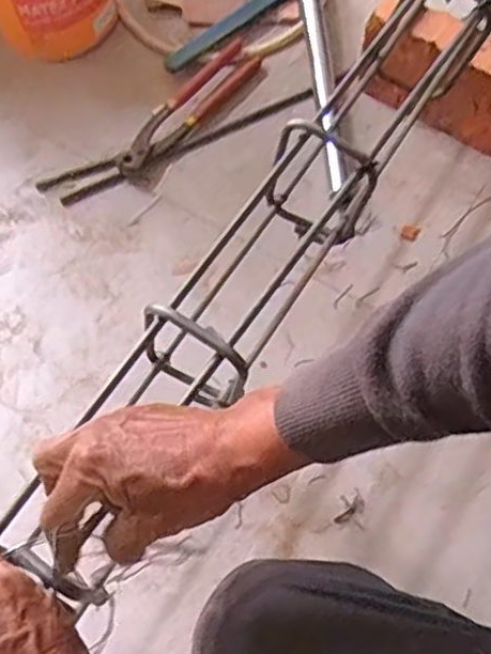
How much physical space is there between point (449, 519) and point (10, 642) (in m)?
0.398

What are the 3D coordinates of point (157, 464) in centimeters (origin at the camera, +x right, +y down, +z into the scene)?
(-4.5, 7.1, 36.3)

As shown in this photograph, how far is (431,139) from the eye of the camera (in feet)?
2.730

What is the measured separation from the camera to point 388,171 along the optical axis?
2.642 ft

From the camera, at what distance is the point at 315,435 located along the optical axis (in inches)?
12.66

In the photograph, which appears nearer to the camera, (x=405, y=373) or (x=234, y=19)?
(x=405, y=373)

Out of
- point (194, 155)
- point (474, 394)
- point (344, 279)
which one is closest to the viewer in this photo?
point (474, 394)

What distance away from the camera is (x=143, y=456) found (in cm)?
36.6

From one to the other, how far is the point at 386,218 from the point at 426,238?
0.155 ft

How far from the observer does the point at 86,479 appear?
372 mm

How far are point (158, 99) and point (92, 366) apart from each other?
338mm

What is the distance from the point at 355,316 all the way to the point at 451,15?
12.44 inches

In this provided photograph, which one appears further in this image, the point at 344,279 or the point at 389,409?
the point at 344,279

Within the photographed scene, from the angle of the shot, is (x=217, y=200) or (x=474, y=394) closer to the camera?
(x=474, y=394)

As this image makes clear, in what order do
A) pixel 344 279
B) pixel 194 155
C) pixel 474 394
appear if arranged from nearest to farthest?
pixel 474 394
pixel 344 279
pixel 194 155

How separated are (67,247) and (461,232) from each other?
0.419 m

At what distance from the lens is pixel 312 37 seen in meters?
0.873

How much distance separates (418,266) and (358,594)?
0.406 meters

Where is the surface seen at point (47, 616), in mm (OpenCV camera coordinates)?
(-107, 157, 376)

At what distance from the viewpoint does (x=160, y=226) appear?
791 mm

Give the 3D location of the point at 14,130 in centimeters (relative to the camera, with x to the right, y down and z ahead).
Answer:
(-26.3, -22.0, 85.4)

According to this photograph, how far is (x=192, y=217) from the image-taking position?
2.596ft

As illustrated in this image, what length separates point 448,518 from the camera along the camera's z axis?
0.618 meters
